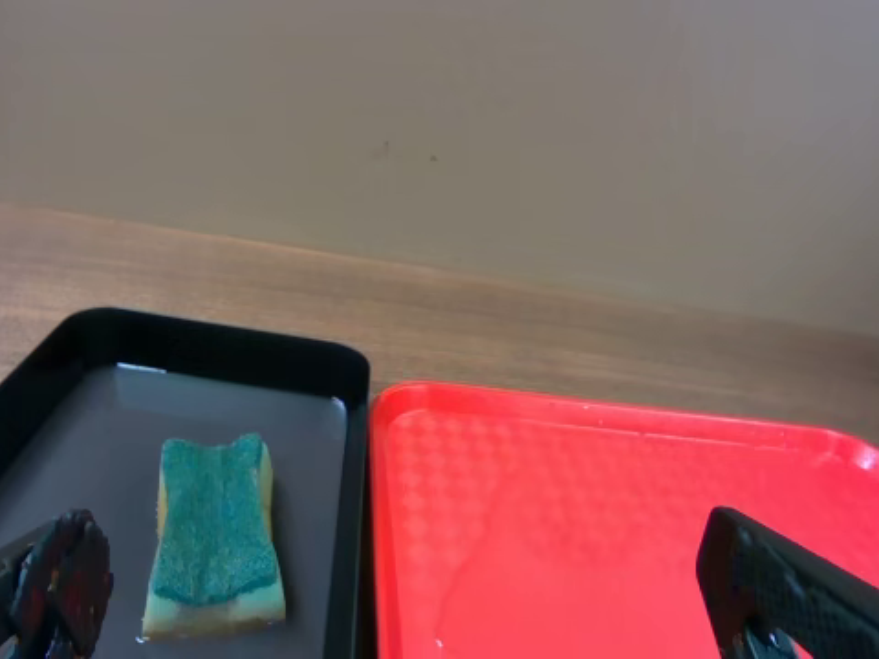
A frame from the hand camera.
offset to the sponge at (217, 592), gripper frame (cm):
left: 7.5, down: 12.6, forward: 9.6
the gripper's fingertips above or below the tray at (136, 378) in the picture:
below
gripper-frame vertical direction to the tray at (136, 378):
down
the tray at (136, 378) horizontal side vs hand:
left
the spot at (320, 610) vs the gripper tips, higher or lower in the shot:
lower
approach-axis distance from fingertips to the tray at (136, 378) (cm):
26.0
